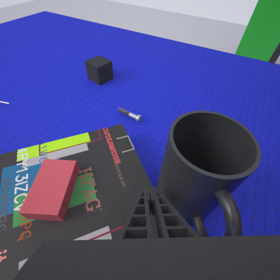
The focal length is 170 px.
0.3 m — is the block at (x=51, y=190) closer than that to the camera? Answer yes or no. Yes.
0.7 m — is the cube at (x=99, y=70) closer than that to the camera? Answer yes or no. Yes.
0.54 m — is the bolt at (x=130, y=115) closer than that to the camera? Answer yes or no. Yes.
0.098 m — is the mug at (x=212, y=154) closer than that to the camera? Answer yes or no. No.
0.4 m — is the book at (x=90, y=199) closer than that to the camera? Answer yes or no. Yes.
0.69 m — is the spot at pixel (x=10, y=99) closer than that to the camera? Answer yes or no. Yes.
